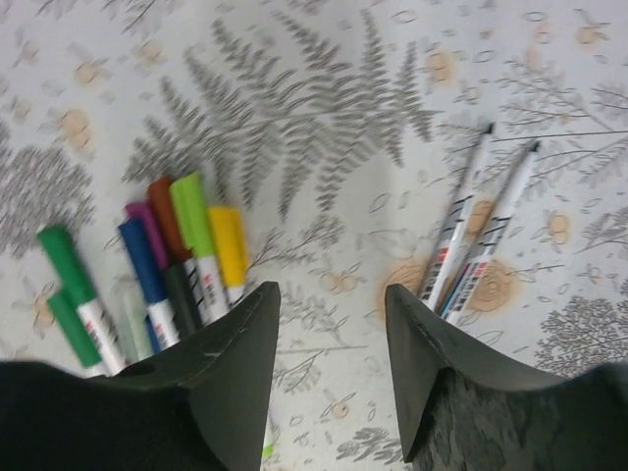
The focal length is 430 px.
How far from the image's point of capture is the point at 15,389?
0.113 ft

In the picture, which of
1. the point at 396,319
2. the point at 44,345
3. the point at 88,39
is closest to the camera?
the point at 396,319

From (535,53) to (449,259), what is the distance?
0.113 m

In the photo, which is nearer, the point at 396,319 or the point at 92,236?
the point at 396,319

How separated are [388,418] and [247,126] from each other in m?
0.180

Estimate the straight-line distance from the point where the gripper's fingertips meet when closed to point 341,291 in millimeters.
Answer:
81

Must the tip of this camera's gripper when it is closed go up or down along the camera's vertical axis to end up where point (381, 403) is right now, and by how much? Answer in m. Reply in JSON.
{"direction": "down", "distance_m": 0.077}

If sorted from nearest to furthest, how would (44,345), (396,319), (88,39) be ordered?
(396,319) < (88,39) < (44,345)

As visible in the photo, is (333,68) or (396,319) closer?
(396,319)

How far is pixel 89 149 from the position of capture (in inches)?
8.44

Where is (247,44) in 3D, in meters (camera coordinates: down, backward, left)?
(-0.092, -0.207, 0.032)

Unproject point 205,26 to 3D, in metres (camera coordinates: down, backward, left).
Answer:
(-0.100, -0.206, 0.052)

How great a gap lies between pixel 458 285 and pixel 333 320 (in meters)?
0.070

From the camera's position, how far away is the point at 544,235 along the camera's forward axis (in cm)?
22.5

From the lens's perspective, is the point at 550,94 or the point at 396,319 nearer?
the point at 396,319

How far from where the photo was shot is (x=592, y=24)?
0.680 ft

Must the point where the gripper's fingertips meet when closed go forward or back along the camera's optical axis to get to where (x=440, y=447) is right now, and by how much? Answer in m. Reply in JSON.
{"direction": "back", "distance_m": 0.079}

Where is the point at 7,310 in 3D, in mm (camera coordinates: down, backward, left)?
(39, -228, 160)

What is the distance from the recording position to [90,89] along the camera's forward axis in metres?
0.210

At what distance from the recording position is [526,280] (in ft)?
0.753

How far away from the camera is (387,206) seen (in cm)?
22.1

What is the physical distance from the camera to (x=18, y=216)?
0.220 metres

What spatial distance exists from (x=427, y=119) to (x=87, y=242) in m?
0.185

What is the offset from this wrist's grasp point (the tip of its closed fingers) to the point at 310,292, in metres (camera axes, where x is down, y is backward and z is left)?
(0.011, -0.080, 0.008)

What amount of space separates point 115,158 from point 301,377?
0.495 ft

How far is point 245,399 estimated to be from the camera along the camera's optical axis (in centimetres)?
9.2

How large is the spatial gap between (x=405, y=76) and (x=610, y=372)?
0.201m
